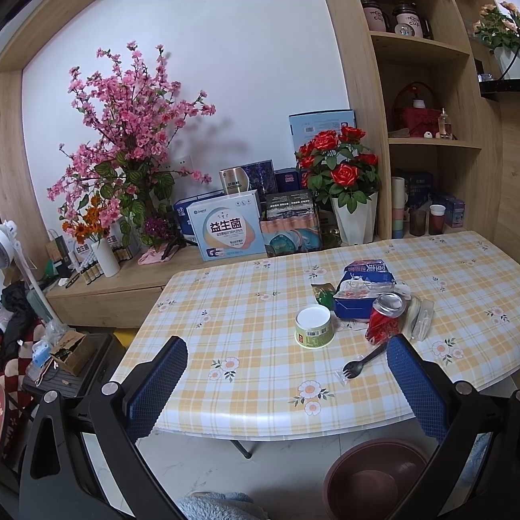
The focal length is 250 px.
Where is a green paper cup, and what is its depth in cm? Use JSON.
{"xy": [314, 325], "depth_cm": 46.1}
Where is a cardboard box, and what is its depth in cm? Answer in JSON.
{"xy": [78, 340], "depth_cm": 74.3}
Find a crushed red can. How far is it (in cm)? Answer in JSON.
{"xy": [387, 309], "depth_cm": 39.2}
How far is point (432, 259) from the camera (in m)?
0.67
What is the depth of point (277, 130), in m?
0.97
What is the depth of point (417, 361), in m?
0.08
